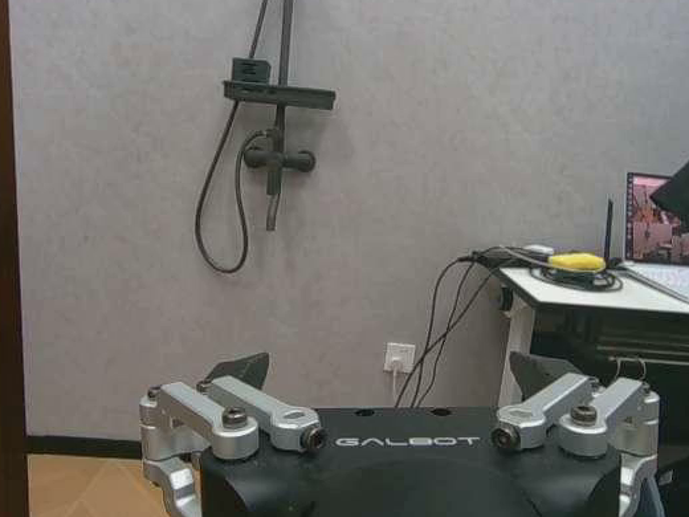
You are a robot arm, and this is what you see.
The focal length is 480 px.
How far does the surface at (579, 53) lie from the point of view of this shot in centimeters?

Around 117.9 centimetres.

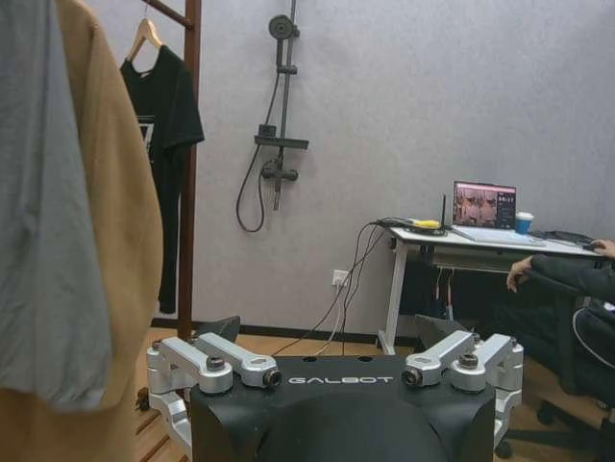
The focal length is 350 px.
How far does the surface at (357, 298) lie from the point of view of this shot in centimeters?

Around 188.4 centimetres.

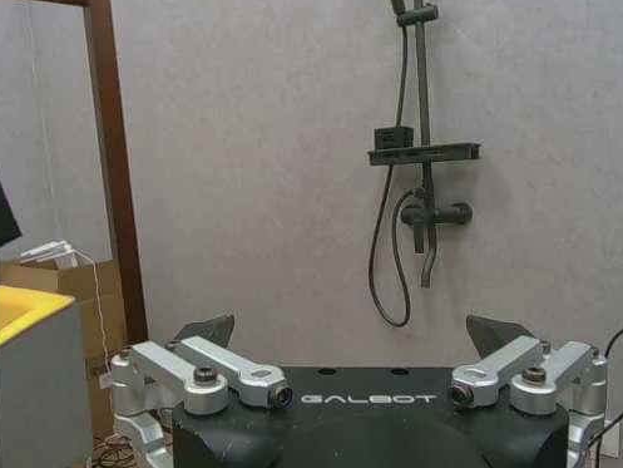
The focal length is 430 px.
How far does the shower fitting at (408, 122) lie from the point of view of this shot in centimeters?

Around 110.4 centimetres.

